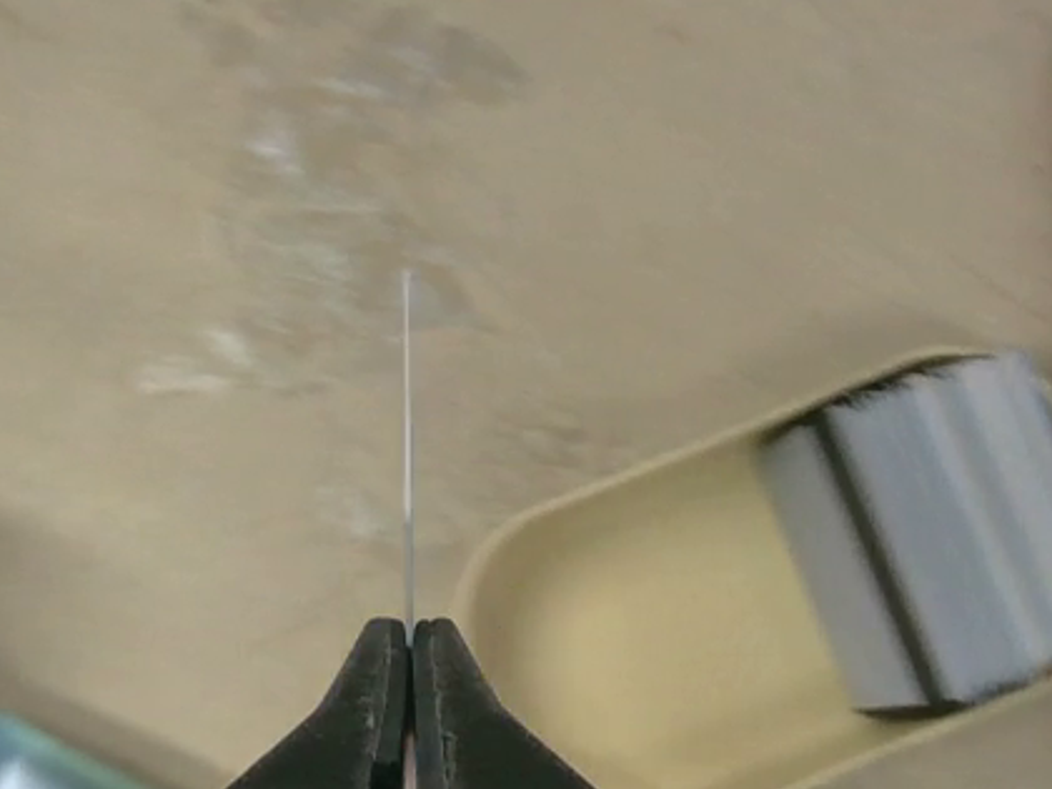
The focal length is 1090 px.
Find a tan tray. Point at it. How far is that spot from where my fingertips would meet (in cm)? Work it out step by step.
Where the fingertips would meet: pixel (409, 638), depth ≈ 15.0 cm
Tan tray: pixel (632, 609), depth ≈ 34.7 cm
Forward = object depth - fingertip depth = 34.7 - 15.0 = 19.7 cm
Right of the fingertips ≈ 6.9 cm
Down from the fingertips ≈ 1.1 cm
Total distance = √(forward² + right² + down²) = √(19.7² + 6.9² + 1.1²) = 20.9 cm
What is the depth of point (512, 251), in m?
0.369
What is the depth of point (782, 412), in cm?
33.0
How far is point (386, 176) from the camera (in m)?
0.374
